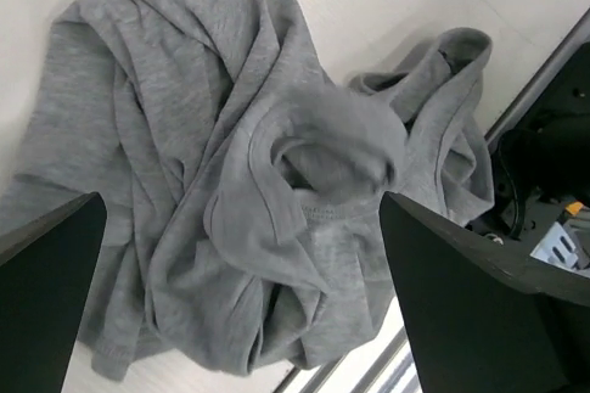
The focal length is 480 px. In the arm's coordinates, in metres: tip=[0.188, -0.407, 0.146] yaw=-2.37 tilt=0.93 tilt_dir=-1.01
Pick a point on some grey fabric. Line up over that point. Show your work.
Grey fabric: pixel (241, 170)
Going straight down, the gripper lands at: (193, 186)
Error right in the image ≈ 0.017 m
Error up in the image ≈ 0.009 m
Image right, in the arm's axes = (cos(yaw), sin(yaw)) = (cos(-2.37), sin(-2.37)) = (-0.717, -0.697)
Image up, in the arm's axes = (-sin(yaw), cos(yaw)) = (0.697, -0.717)
Move = error right · image right + error up · image up = 0.017 · (-0.717, -0.697) + 0.009 · (0.697, -0.717) = (-0.006, -0.018) m
Target = tip + move = (0.188, -0.407) + (-0.006, -0.018) = (0.182, -0.425) m
Distance to move = √((-0.006)² + (-0.018)²) = 0.019 m
Lined up already (within 0.02 m)? 0.019 < 0.02, so yes
